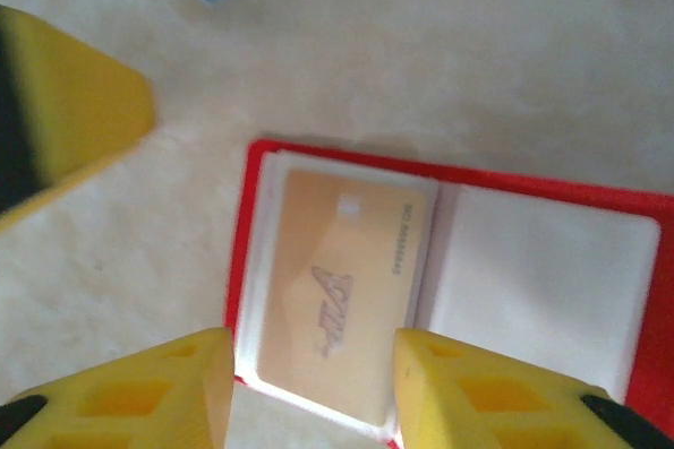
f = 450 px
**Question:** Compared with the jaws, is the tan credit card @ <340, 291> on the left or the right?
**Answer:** Right.

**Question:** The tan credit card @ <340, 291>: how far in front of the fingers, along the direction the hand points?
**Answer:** 6.6 centimetres.

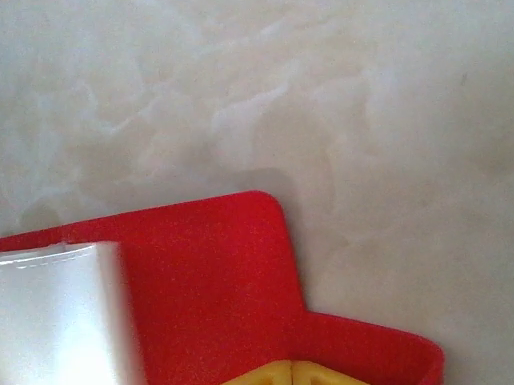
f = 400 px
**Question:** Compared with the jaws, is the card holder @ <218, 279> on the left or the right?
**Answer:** Left.

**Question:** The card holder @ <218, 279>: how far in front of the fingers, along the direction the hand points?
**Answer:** 1.4 centimetres.

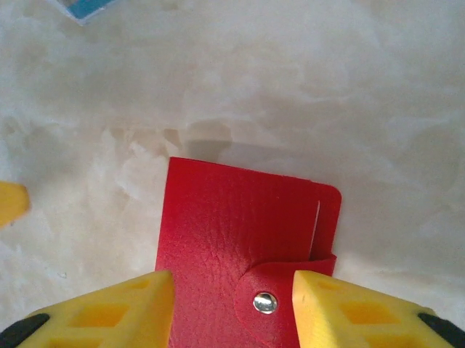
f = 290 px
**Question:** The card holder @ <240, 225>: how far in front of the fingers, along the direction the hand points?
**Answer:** 3.5 centimetres.

